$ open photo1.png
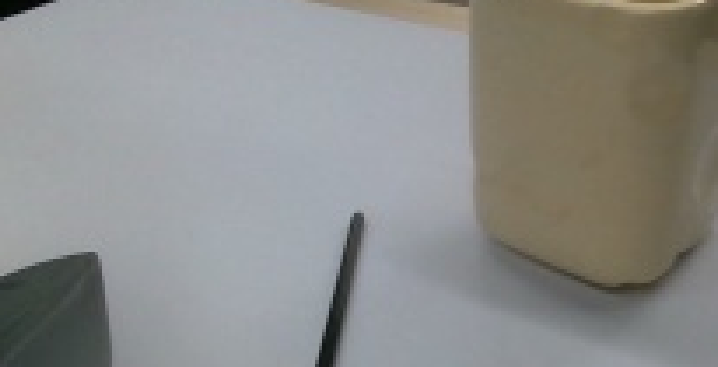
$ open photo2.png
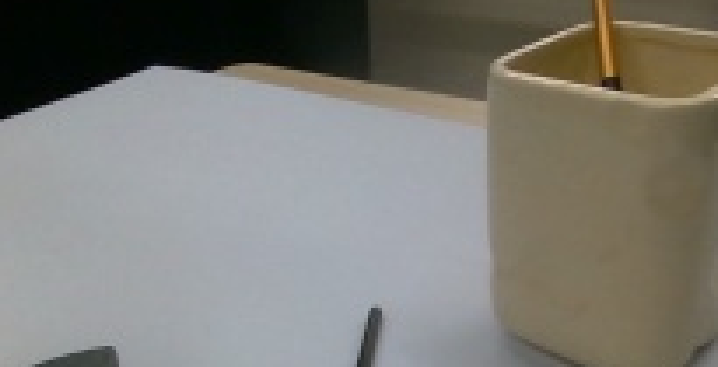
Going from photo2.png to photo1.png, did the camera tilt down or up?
down

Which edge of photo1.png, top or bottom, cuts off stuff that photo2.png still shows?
top

